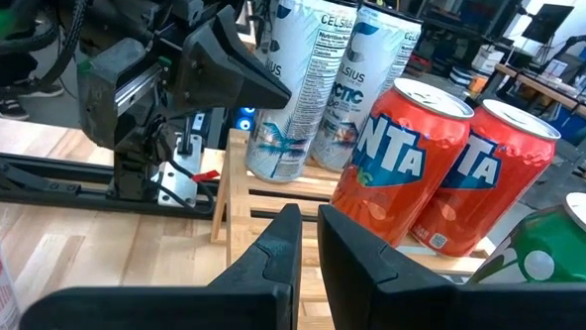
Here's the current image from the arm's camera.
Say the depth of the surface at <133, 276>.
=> 35.7 cm
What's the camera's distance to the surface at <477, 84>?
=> 449.1 cm
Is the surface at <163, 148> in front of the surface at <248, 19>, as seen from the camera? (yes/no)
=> yes
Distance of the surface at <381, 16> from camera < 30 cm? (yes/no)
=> yes
